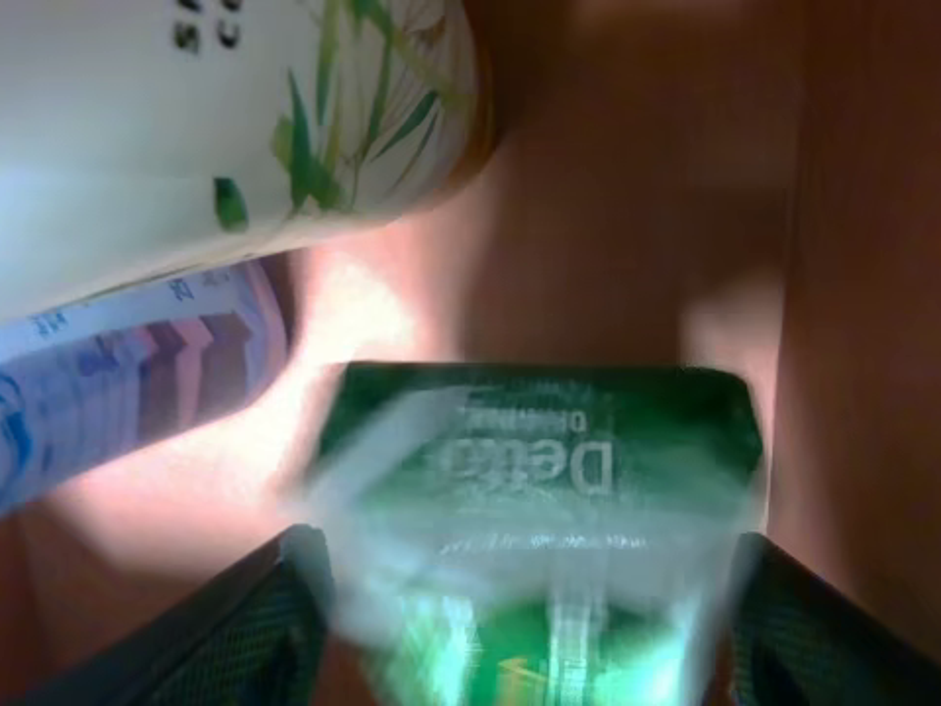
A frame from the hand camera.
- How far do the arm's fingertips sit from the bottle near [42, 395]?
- 71 millimeters.
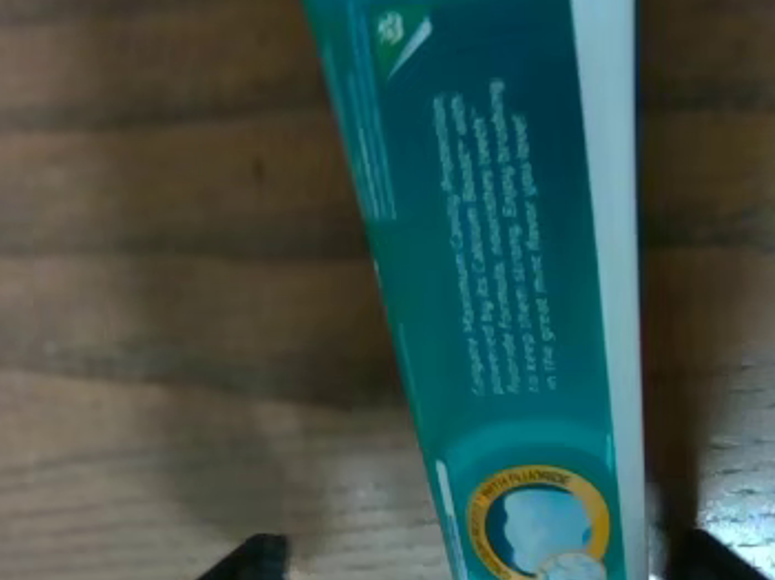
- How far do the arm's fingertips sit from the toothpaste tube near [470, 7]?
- 69 millimeters.
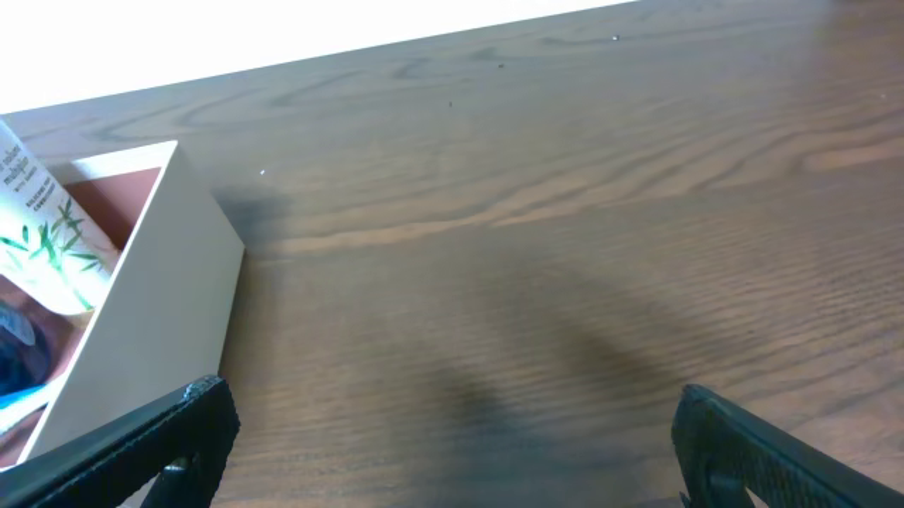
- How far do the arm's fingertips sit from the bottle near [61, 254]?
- 264 millimeters.
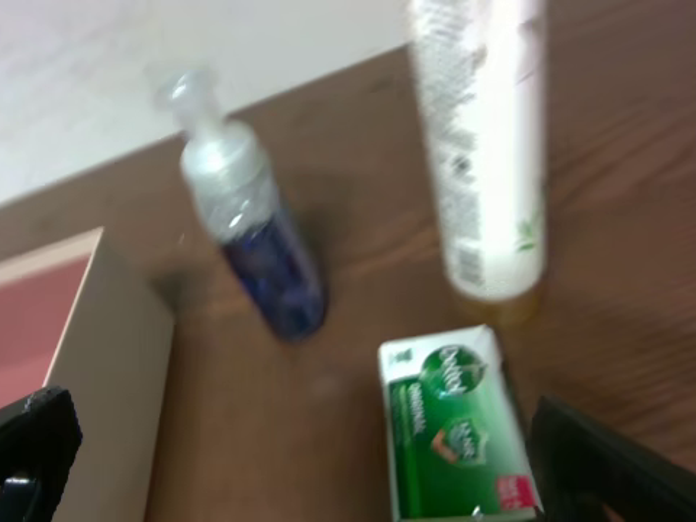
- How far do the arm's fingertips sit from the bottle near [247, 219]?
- 156 millimeters.
